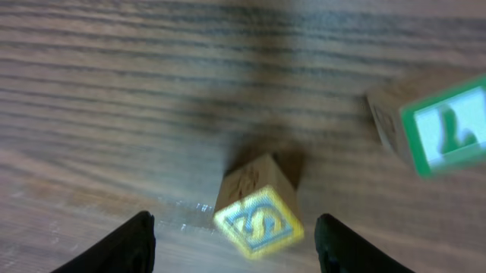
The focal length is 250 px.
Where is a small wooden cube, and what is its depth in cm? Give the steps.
Position in the image: (255, 219)
Endpoints: (234, 171), (278, 249)
Apparent span = sqrt((278 - 234)^2 + (249 - 171)^2) = 90 px
Actual span: about 4.1 cm
Distance = focal length * actual span / apparent span = 250 * 4.1 / 90 = 11.4 cm
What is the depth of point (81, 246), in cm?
15.9
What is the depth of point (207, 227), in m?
0.145
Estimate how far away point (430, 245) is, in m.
0.139
